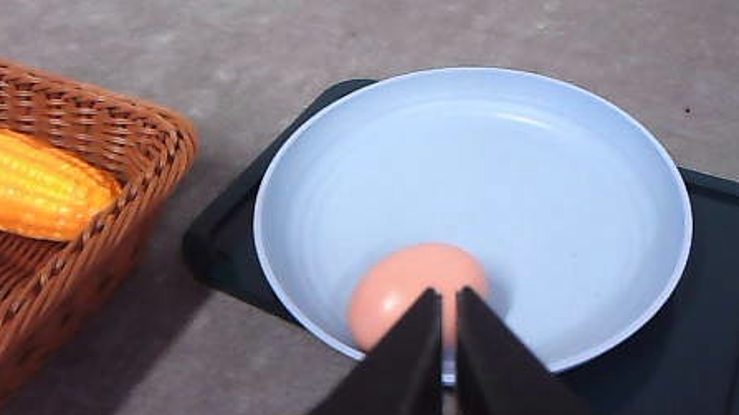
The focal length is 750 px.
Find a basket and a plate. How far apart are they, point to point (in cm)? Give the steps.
Basket: at (28, 290), depth ≈ 27.1 cm
Plate: at (521, 169), depth ≈ 39.0 cm
Difference across the image ≈ 19.3 cm
Depth difference = 39.0 − 27.1 = 11.9 cm
Straight-line distance = √(difference across the image² + depth difference²) = √(19.3² + 11.9²) = 22.7 cm
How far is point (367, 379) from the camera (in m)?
0.09
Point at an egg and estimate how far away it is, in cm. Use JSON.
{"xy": [392, 285], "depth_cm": 28.9}
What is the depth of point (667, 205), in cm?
34.7
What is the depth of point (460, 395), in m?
0.10
